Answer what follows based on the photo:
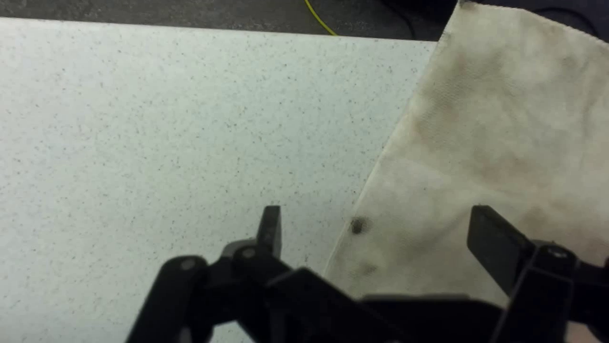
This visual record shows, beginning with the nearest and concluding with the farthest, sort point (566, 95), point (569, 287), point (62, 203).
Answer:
point (569, 287) < point (566, 95) < point (62, 203)

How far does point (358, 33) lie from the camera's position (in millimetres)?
1081

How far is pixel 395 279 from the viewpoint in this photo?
0.973ft

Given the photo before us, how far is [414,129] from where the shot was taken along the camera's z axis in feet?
0.892

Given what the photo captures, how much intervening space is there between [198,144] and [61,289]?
0.590 feet

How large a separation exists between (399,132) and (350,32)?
90.6cm

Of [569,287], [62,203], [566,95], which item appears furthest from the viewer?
[62,203]

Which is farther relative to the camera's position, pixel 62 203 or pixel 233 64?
pixel 62 203

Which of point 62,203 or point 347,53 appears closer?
point 347,53

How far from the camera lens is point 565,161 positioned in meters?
0.270

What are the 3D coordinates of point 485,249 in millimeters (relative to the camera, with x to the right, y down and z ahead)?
(74, 32, 144)

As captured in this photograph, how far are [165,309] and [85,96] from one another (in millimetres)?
249

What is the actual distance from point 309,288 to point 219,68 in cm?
22.0

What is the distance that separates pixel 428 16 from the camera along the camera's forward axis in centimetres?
105.6

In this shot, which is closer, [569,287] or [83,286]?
[569,287]

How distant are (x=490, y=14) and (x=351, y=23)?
88.5 centimetres

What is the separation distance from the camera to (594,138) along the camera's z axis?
0.268 meters

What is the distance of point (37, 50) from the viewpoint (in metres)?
0.270

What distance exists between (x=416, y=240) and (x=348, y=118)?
116 millimetres

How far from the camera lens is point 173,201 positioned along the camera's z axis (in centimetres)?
28.8

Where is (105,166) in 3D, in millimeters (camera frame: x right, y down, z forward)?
(-163, -5, 284)

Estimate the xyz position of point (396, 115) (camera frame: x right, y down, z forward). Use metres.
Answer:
(0.071, -0.045, 0.273)

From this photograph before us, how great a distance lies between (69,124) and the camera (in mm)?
279
